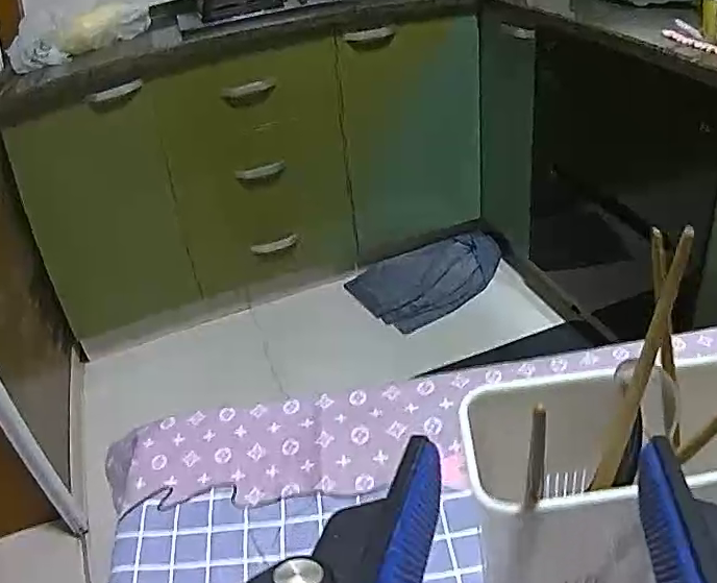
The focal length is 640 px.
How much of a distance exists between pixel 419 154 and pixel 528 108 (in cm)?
38.0

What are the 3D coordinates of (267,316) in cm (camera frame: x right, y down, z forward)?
(-27.0, 7.1, 187.6)

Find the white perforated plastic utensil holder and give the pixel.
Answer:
(628, 501)

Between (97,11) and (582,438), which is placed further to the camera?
(97,11)

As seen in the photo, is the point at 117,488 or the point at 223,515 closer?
the point at 223,515

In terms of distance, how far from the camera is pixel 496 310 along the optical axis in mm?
1770

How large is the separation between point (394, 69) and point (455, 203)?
493mm

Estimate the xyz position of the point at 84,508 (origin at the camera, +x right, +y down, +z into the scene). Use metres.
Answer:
(-0.670, 0.485, 1.354)

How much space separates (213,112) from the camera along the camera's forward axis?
1544 mm

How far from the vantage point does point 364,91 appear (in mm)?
1642

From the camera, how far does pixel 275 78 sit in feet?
5.076

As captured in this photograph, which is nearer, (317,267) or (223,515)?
(223,515)

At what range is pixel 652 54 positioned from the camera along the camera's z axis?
1011 mm

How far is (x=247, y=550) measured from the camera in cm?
39.1

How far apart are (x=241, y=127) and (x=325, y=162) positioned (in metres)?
0.262

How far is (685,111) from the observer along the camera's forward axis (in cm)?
99.4

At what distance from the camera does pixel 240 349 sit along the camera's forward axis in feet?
5.786

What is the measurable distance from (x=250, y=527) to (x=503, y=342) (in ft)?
4.354
